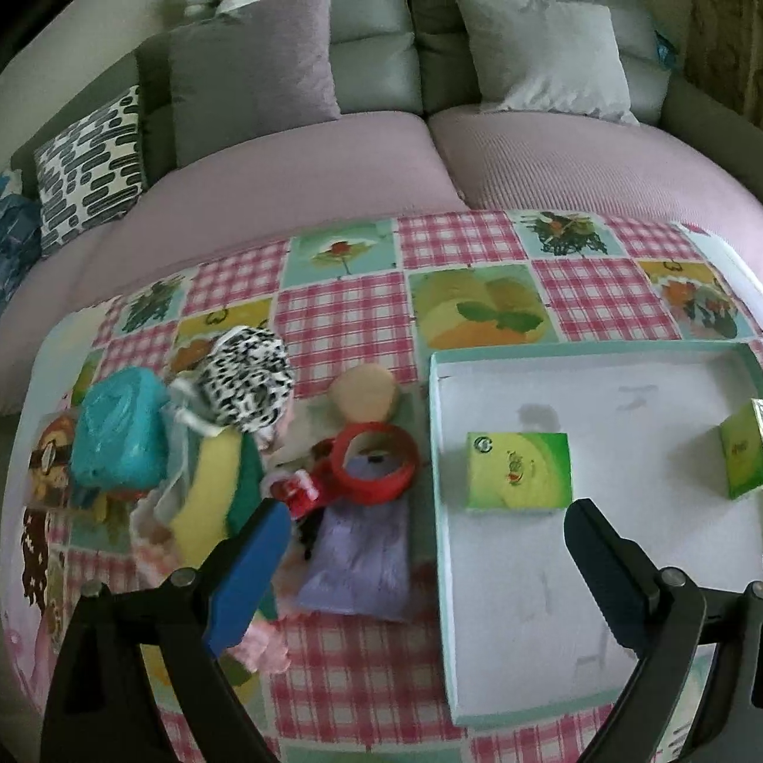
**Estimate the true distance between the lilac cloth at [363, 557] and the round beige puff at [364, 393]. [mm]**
Somewhere around 108 mm.

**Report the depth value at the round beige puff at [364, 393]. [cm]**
About 24.0 cm.

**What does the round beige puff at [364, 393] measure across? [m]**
Best guess: 0.049 m.

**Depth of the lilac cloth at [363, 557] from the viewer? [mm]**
182 mm, roughly.

